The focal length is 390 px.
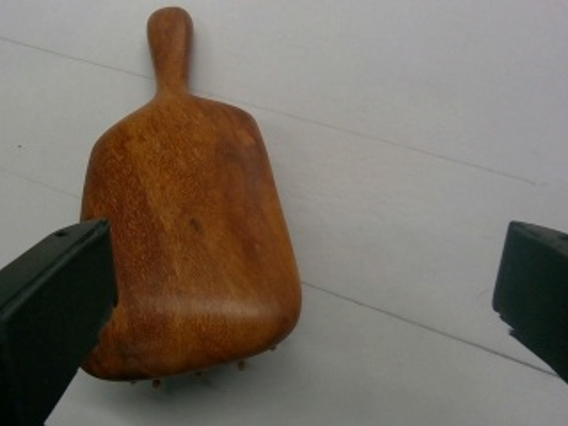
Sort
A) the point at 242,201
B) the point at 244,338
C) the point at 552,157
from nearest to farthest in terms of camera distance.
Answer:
the point at 244,338, the point at 242,201, the point at 552,157

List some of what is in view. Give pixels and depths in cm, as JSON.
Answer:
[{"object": "brush", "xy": [187, 236], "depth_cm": 14.0}]

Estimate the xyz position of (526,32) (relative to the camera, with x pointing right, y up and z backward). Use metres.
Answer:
(0.160, 0.120, -0.261)

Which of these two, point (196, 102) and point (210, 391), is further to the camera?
point (196, 102)

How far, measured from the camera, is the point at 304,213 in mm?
201

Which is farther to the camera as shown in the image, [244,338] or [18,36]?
[18,36]

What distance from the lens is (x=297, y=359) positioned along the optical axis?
16.9 centimetres

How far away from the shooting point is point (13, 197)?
0.208 m

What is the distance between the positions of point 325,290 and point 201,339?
75 millimetres

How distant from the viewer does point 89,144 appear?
0.224 meters

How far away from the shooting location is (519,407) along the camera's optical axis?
0.527 ft

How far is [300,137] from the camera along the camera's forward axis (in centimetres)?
22.3

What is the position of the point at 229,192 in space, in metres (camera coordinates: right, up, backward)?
(-0.022, 0.008, -0.154)

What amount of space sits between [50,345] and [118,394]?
0.384ft

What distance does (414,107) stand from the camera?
0.233 metres

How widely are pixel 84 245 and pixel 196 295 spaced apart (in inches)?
2.26

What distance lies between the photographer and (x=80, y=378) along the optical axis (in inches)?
6.52
